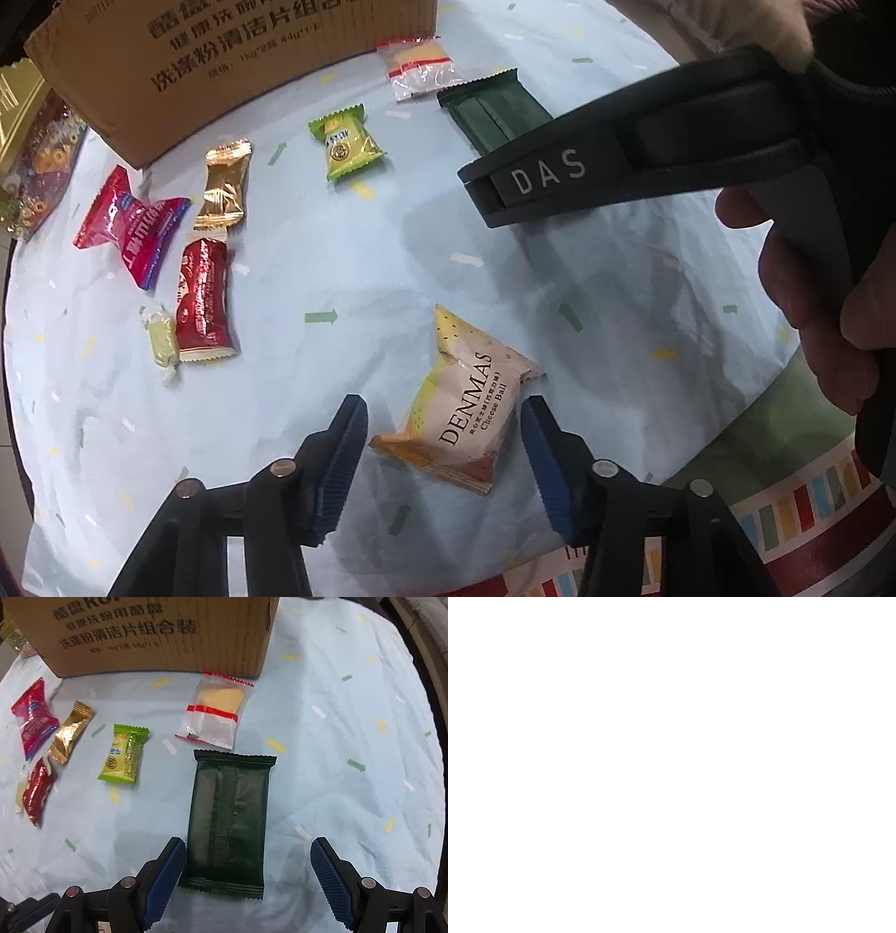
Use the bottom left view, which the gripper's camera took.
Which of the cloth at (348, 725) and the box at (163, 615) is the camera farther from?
The cloth
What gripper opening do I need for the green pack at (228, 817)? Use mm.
48 millimetres
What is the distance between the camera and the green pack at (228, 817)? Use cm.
12.5 centimetres
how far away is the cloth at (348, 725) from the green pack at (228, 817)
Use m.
0.122 metres
